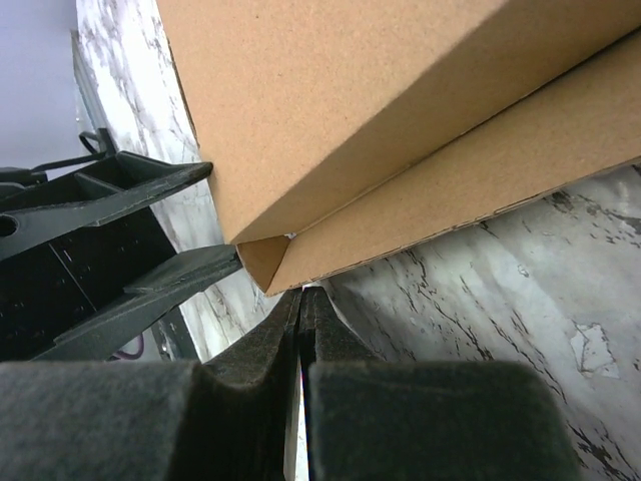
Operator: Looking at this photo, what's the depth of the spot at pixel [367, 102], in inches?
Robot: around 2.9 inches
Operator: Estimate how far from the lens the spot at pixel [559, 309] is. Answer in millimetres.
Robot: around 86 millimetres
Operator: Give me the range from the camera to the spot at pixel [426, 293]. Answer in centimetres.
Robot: around 11.6 centimetres
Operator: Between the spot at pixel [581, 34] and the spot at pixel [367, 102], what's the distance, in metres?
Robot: around 0.035 metres
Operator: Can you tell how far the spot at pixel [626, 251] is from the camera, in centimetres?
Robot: around 7.4 centimetres
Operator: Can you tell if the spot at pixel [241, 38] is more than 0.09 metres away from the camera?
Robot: yes
